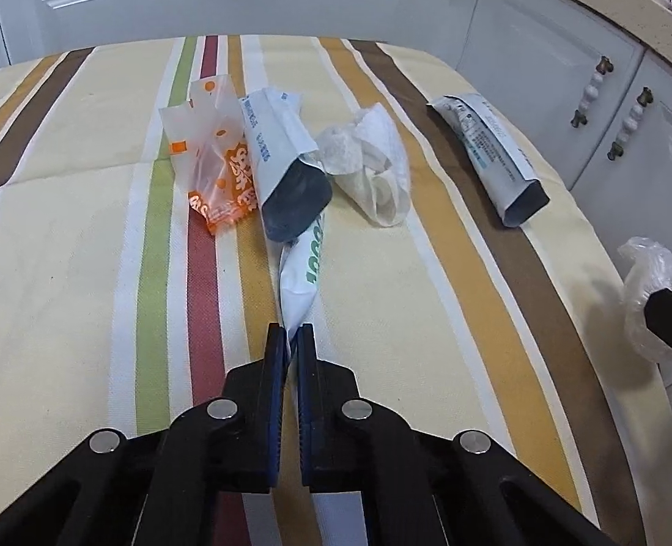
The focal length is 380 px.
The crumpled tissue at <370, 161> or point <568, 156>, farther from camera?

Point <568, 156> is further.

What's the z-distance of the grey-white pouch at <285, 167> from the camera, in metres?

The camera is 0.120 m from the grey-white pouch at <285, 167>.

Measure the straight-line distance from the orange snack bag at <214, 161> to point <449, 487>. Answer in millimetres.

It comes to 145 mm.

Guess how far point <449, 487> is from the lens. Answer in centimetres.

Roughly 6.9 cm.

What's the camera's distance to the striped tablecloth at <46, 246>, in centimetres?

About 13.3 cm from the camera.

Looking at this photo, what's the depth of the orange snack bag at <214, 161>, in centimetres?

It's 15.0 cm away.

